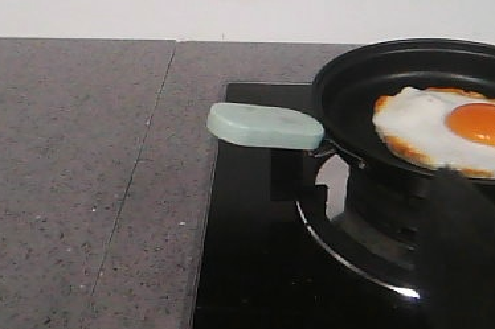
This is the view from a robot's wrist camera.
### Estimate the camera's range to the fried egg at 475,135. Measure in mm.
376 millimeters

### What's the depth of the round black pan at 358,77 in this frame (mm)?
449 millimeters

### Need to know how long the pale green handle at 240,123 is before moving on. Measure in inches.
2.4 inches

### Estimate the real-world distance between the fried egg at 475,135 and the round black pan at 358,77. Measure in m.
0.095 meters

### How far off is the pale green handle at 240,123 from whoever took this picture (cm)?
31.5 centimeters

